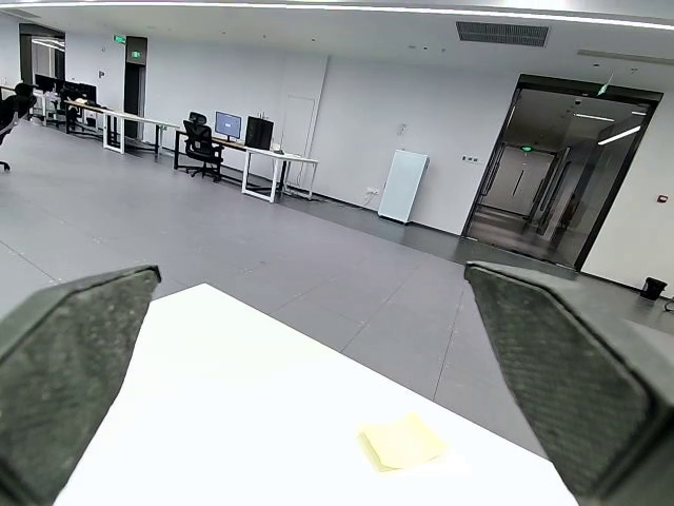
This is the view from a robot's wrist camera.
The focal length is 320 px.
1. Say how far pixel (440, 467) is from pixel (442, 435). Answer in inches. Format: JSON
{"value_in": 1.8}
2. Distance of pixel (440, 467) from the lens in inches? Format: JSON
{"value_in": 12.9}
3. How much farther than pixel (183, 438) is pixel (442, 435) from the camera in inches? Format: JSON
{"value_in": 2.8}
